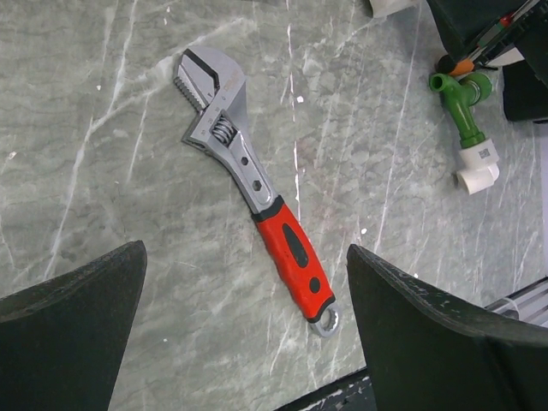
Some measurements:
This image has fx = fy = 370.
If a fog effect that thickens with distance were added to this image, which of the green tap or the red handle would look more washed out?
the green tap
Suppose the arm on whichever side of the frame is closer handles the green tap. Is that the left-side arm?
no
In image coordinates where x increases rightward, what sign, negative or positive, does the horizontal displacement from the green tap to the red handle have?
negative
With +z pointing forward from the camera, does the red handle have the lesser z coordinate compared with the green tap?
yes
